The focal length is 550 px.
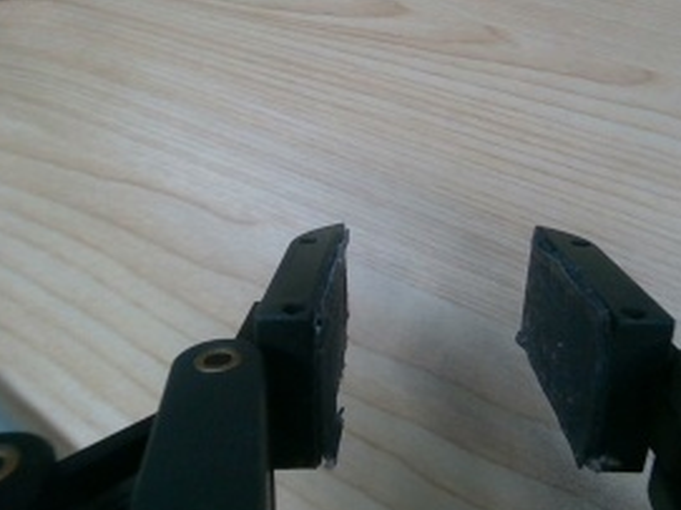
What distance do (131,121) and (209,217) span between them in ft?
0.16

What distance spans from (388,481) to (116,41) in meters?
0.17

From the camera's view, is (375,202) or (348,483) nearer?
(348,483)

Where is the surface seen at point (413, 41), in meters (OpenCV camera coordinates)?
(0.025, -0.071, 0.179)

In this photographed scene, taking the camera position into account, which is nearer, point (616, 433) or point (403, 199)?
point (616, 433)

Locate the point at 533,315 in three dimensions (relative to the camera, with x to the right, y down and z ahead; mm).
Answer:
(36, 11, 98)

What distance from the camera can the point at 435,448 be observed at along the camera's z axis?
0.395 feet

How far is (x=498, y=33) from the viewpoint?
176 mm

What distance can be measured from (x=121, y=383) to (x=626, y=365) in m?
0.12

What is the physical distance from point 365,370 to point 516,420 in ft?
0.12

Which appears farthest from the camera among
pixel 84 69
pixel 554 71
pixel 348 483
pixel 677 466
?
pixel 84 69

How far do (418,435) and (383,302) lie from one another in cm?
3.3

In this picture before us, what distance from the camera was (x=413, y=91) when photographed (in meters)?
0.17

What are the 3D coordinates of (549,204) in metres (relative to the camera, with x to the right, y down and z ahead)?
(0.057, -0.014, 0.144)

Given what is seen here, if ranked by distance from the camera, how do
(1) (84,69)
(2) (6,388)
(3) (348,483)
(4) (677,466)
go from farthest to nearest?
(1) (84,69) → (2) (6,388) → (3) (348,483) → (4) (677,466)

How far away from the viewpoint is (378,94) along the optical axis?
17.0 centimetres

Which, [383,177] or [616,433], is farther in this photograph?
[383,177]

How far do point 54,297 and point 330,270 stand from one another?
0.323 ft

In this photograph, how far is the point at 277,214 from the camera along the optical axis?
155 mm

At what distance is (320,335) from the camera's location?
0.08 m

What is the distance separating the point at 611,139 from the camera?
0.497 feet

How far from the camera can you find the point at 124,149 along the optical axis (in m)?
0.17

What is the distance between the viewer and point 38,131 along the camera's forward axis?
0.597 feet
